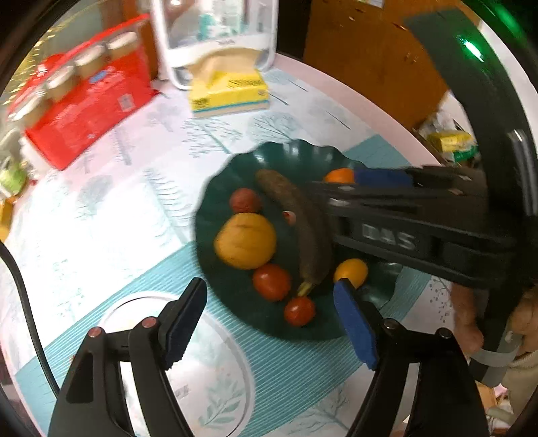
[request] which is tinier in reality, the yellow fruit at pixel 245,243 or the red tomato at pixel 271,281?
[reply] red tomato
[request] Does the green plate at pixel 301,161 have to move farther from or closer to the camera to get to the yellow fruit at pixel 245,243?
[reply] closer
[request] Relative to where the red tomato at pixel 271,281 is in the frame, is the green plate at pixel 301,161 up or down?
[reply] up
